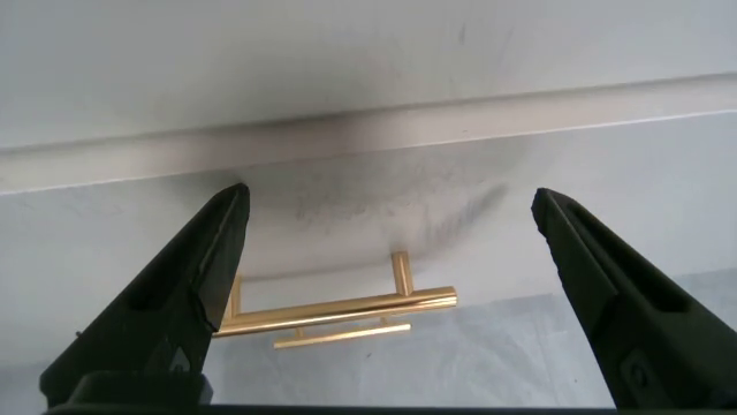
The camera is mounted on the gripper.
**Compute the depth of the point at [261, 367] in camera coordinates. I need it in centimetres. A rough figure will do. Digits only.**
61

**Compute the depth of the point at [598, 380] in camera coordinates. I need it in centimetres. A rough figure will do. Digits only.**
58

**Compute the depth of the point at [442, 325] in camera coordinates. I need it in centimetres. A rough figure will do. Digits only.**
63

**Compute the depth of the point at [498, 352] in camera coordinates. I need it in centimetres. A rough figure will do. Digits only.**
61

